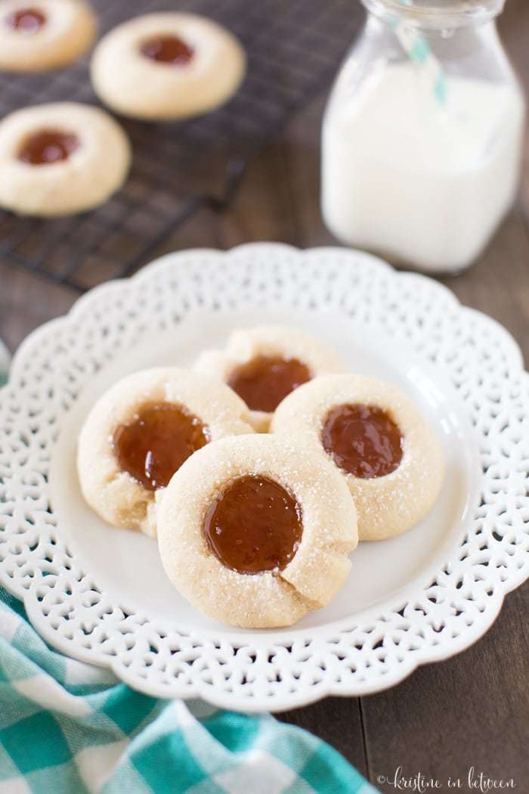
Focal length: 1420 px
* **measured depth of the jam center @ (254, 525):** 390mm
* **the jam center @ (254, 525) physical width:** 27mm
